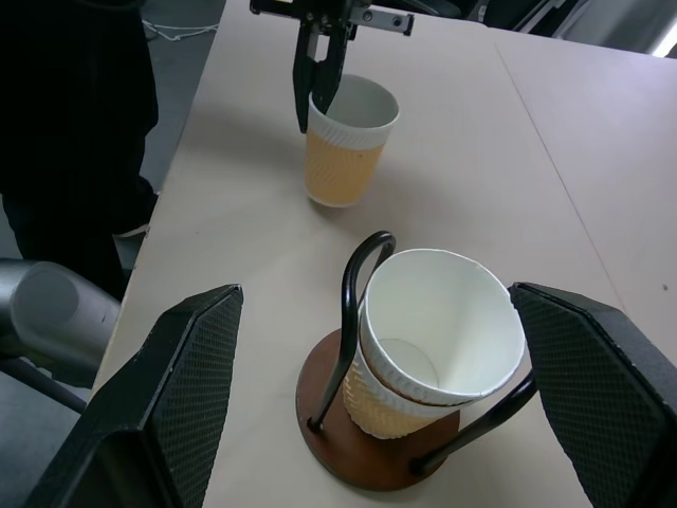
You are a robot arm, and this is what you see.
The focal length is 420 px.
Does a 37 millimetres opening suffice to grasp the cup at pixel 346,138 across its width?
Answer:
Nope
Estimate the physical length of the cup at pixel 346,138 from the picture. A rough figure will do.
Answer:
101 millimetres
